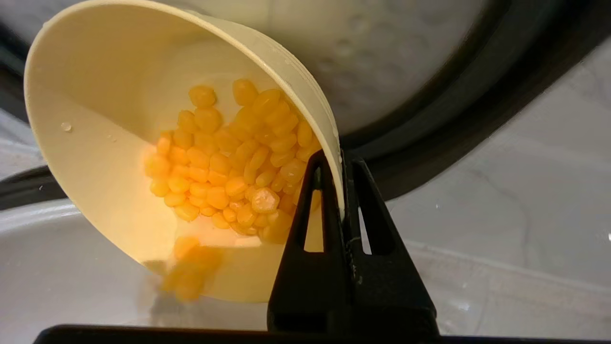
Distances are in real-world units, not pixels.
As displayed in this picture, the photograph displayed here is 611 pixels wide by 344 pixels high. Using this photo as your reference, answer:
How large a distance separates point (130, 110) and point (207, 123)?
4.6 cm

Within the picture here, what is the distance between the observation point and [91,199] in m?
0.168

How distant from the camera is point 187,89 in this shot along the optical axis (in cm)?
17.4

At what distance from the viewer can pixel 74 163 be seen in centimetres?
16.2

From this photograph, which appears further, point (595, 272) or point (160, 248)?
point (595, 272)

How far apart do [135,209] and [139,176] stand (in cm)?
2.1

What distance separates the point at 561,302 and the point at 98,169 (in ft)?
1.789

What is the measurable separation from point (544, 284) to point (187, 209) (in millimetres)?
452

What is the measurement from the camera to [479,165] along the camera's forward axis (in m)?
0.329

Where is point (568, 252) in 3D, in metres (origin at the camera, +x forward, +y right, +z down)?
(0.369, 0.317, 0.096)

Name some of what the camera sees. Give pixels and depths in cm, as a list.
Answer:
- pale yellow bowl (96, 144): 17.0 cm

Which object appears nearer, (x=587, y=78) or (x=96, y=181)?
(x=96, y=181)

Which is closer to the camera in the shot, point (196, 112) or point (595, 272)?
point (196, 112)

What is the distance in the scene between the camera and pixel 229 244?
196mm

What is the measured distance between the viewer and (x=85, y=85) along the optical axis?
148 mm

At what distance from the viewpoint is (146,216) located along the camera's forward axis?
0.192 meters

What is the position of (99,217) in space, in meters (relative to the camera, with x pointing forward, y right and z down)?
(0.170, -0.116, 0.025)

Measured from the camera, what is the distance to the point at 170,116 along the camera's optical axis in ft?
0.608
